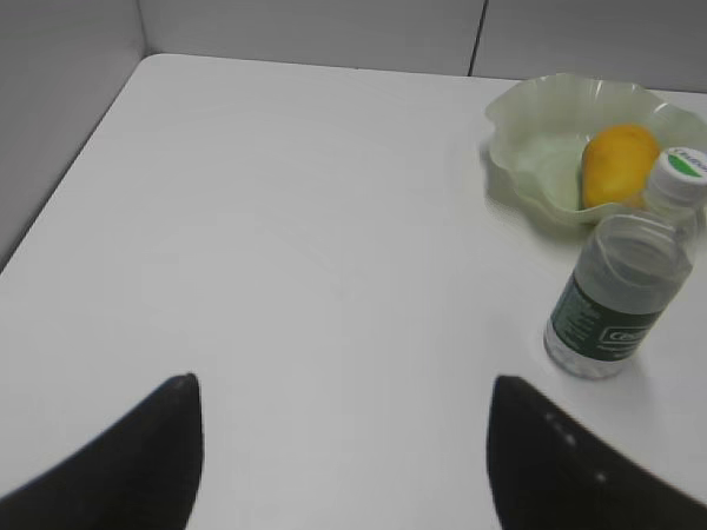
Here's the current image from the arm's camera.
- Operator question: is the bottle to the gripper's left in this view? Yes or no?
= No.
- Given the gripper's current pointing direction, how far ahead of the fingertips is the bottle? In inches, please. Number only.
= 8.4
